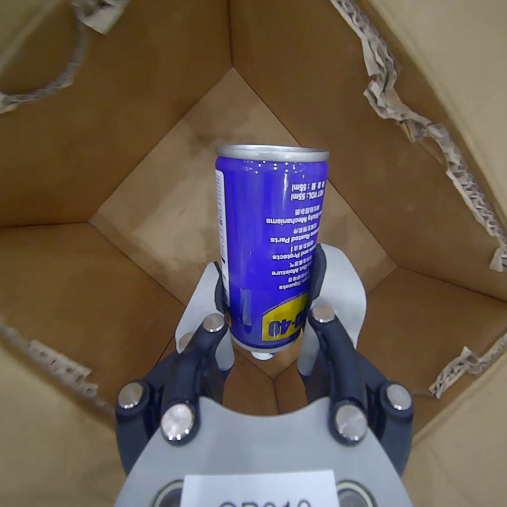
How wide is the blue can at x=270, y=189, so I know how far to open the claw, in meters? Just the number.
0.038
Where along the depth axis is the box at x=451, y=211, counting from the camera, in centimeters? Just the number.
14.0
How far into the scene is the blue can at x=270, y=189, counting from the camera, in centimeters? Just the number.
7.6
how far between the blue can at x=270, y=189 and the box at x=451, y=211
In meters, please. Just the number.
0.131
